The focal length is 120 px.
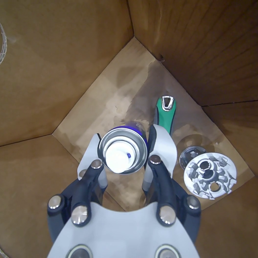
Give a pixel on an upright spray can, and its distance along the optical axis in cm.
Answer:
[123, 152], 8.4 cm

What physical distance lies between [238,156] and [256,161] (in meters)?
0.03

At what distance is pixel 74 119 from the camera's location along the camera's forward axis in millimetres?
208

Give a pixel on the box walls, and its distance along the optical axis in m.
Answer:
[50,73], 0.112 m

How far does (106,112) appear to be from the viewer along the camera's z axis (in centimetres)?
19.7

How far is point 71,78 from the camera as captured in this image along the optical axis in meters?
0.14

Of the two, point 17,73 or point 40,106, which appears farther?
point 40,106

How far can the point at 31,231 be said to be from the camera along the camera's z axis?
108 millimetres

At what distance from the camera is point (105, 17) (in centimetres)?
10.6

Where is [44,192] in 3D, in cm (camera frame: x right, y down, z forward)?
(-10.6, 8.1, 14.4)

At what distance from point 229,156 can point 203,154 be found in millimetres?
87

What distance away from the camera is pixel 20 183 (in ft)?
0.42

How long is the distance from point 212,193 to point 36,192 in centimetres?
20.9

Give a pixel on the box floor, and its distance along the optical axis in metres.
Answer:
(113, 85), 0.187 metres

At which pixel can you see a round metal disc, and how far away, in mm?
(209, 174), 130 mm

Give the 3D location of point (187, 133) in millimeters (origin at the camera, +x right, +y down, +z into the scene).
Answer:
(91, 9, 180)

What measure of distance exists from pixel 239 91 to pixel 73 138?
0.23m

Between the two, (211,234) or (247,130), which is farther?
(211,234)

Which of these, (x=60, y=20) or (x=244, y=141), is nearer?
(x=60, y=20)

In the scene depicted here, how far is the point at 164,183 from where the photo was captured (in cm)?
7.2

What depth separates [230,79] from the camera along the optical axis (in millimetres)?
84
